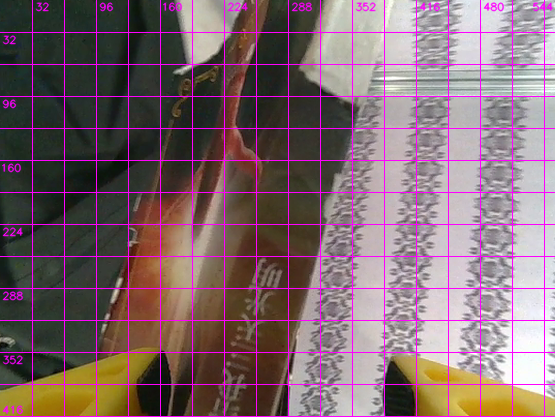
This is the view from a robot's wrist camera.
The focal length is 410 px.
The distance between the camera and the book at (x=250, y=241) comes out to 76 millimetres.
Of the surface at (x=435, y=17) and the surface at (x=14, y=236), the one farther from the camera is the surface at (x=435, y=17).
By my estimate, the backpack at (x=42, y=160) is 268 millimetres from the camera.
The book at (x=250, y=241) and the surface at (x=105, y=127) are 281 millimetres apart.
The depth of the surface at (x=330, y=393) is 759 millimetres.
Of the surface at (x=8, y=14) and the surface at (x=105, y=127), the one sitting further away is the surface at (x=105, y=127).
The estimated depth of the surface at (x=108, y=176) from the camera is 317 millimetres.
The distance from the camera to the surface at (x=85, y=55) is 307 millimetres.
